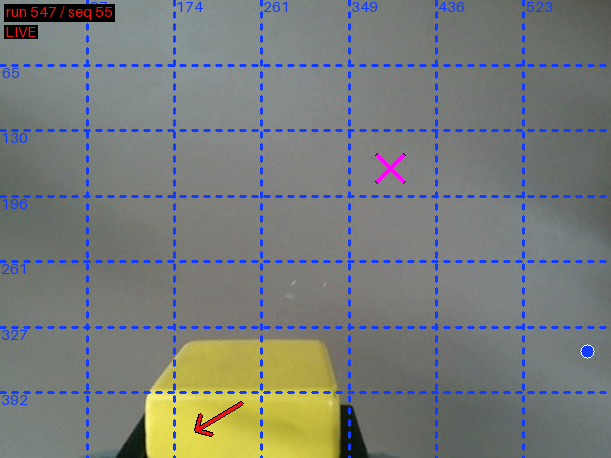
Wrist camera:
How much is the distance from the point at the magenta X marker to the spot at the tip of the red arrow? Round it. In the real scene, the point at the magenta X marker and the spot at the tip of the red arrow are separated by 31 cm, point to point.
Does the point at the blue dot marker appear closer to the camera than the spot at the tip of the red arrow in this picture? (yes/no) no
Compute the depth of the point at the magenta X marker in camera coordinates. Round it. The distance from the camera to the point at the magenta X marker is 40 cm.
